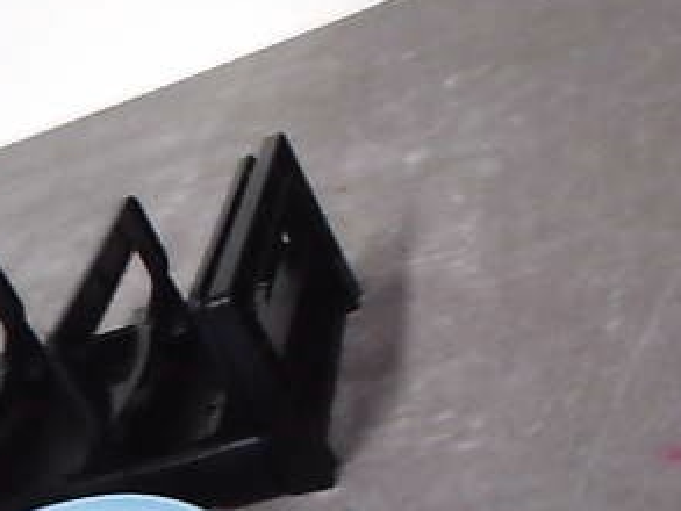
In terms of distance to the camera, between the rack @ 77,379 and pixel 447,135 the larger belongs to pixel 447,135.
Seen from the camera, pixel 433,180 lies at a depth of fifty centimetres.
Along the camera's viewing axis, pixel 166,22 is eighty centimetres out.
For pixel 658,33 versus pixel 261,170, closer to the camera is pixel 261,170.
